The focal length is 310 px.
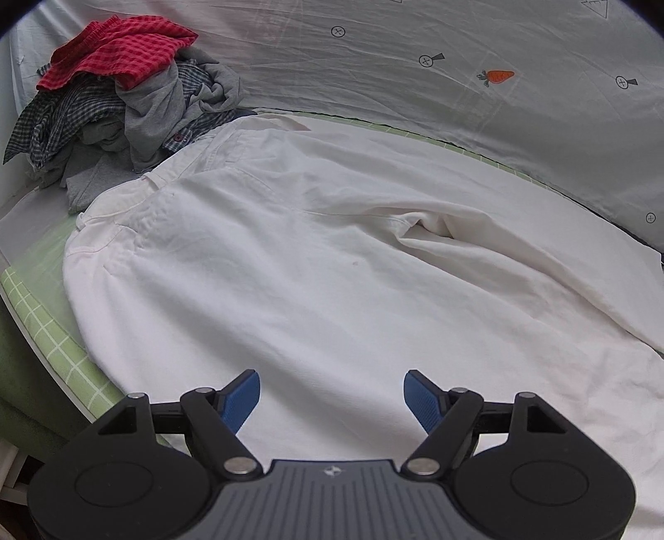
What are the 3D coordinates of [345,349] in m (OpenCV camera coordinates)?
(0.009, 0.035, 0.224)

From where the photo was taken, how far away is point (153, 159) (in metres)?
0.37

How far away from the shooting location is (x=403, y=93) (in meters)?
0.51

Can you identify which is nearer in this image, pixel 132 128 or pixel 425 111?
pixel 132 128

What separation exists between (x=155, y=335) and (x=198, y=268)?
0.07 meters

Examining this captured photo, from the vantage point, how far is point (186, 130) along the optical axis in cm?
36.9

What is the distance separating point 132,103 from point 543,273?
1.837 ft

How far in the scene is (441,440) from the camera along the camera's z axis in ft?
0.23

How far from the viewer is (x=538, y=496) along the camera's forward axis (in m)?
0.04

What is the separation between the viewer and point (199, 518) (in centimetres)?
4.3

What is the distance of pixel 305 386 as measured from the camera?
0.20 metres

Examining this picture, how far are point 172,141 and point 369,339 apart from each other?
39.1 cm

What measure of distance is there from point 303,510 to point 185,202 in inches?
11.17

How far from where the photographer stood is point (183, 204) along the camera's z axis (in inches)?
10.15

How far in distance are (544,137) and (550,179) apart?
0.09 meters

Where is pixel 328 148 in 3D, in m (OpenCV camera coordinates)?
(-0.006, -0.206, 0.382)

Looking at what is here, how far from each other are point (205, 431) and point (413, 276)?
0.23 metres

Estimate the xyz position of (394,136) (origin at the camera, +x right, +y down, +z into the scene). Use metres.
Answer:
(0.105, -0.277, 0.461)

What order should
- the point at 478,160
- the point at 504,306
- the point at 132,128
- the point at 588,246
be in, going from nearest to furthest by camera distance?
the point at 504,306
the point at 132,128
the point at 588,246
the point at 478,160

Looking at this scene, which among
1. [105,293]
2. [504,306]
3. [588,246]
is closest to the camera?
[105,293]

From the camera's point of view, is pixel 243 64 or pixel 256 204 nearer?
pixel 256 204

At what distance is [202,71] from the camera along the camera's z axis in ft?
1.28
